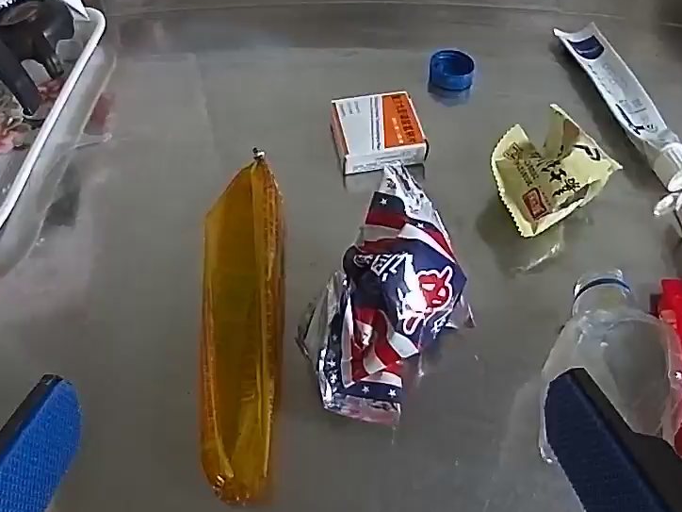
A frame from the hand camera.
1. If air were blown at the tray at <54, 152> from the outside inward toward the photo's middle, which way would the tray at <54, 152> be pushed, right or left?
Right.
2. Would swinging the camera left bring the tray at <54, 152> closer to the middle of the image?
Yes.
